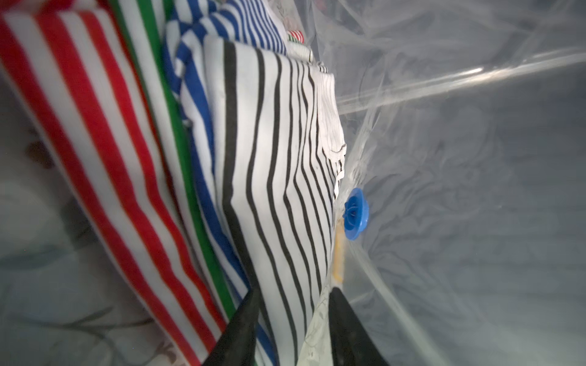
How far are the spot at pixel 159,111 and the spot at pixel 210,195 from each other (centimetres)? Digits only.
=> 3.5
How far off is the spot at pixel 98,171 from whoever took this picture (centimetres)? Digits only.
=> 6.3
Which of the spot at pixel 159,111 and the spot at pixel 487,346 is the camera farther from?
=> spot at pixel 487,346
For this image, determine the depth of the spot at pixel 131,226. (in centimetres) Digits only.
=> 7.1
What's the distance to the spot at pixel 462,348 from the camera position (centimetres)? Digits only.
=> 46.3
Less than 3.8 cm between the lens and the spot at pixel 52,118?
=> No
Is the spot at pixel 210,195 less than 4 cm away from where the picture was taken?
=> No
